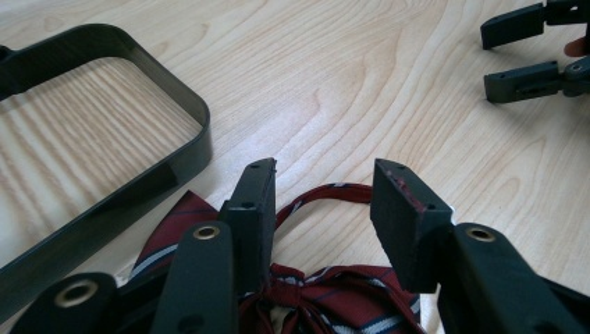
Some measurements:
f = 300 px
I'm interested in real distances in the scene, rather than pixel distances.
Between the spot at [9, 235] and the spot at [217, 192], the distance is 8.7 centimetres.
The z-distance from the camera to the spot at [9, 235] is 12.6 centimetres.
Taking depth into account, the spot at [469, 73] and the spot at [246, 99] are 17.5 centimetres apart.
